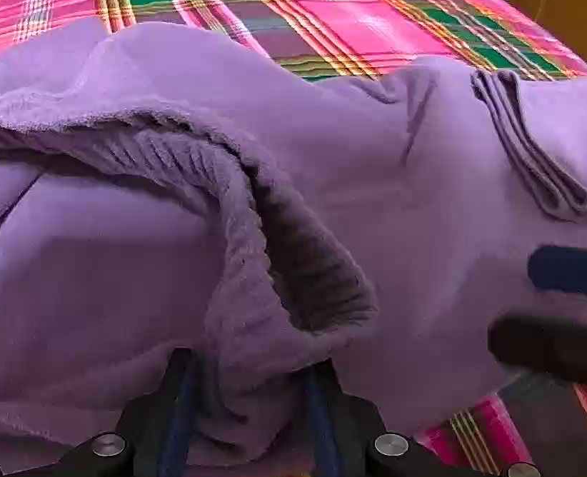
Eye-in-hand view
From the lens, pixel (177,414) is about 8.7 centimetres away.
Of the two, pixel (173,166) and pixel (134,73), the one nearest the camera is pixel (173,166).
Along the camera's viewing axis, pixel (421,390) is 13.5 centimetres out.
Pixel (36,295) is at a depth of 11.7 centimetres.
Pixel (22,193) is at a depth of 13.2 centimetres.
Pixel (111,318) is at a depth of 12.3 centimetres.
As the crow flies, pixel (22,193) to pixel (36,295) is 4.0 centimetres.
